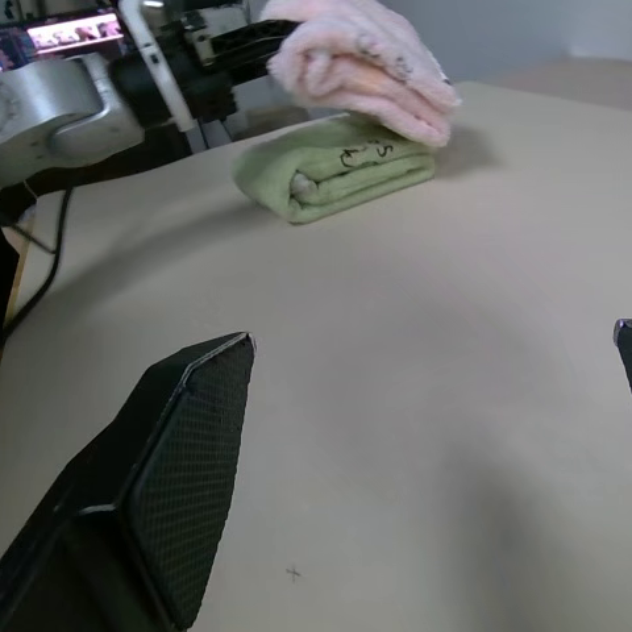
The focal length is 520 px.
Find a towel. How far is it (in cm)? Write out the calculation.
Location: (356, 58)
Opposite edges: (289, 36), (454, 90)
Size in pixels = sqrt((454 - 289)^2 + (90 - 36)^2) = 174 px
True size ≈ 13.3 cm
Depth = focal length * true size / size in pixels = 520 * 13.3 / 174 = 39.7 cm
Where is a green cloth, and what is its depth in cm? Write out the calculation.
Location: (327, 167)
Opposite edges: (248, 196), (404, 139)
Size in pixels = sqrt((404 - 248)^2 + (196 - 139)^2) = 166 px
True size ≈ 14.0 cm
Depth = focal length * true size / size in pixels = 520 * 14.0 / 166 = 43.9 cm
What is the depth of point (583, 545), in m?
0.160
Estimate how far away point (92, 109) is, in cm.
33.2
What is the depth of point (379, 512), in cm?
18.6
